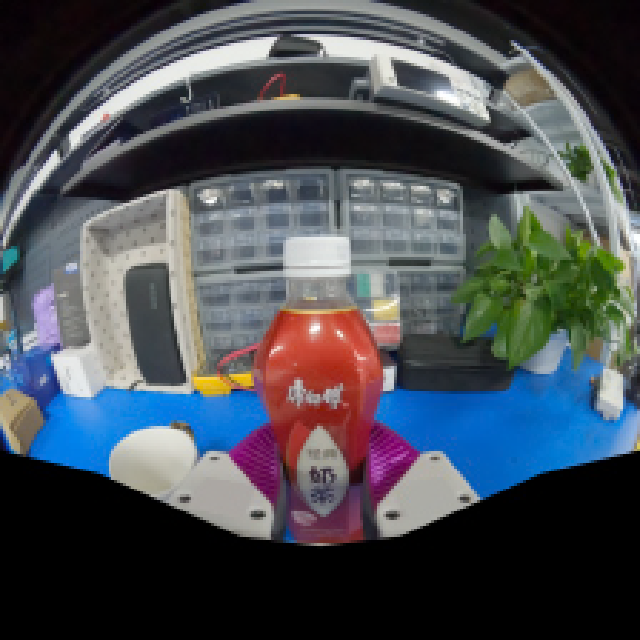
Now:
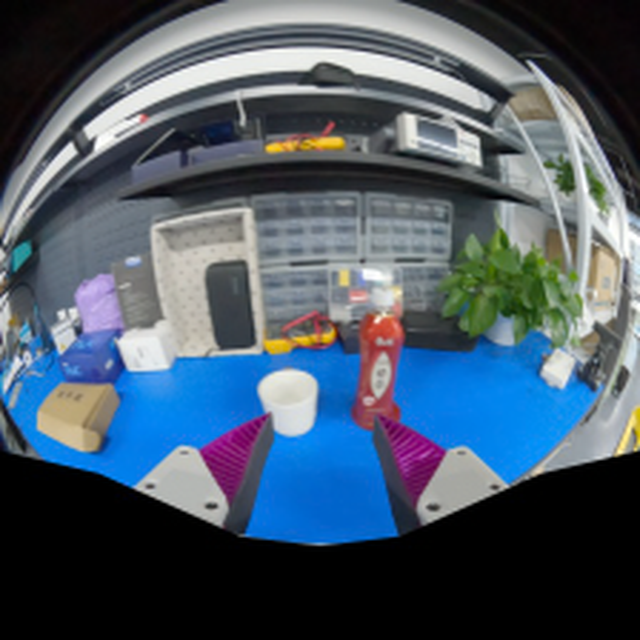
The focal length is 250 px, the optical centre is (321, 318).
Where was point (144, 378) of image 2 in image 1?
[72, 404]
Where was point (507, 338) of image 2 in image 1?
[548, 364]
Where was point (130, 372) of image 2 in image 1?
[63, 395]
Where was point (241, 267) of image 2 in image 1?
[161, 270]
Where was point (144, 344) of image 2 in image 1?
[70, 364]
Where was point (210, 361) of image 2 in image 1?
[134, 396]
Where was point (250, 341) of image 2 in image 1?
[178, 376]
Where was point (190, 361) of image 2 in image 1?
[115, 393]
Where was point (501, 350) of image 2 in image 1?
[542, 381]
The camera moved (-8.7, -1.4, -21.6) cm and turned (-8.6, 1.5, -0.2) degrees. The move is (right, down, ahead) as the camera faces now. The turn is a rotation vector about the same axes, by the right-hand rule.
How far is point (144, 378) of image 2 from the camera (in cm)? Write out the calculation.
Match in image 1: (72, 404)
Lens distortion: too large to triangulate
Estimated depth ~ 49.7 cm
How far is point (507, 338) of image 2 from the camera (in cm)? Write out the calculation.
Match in image 1: (548, 364)
Lens distortion: too large to triangulate
Estimated depth ~ 57.6 cm
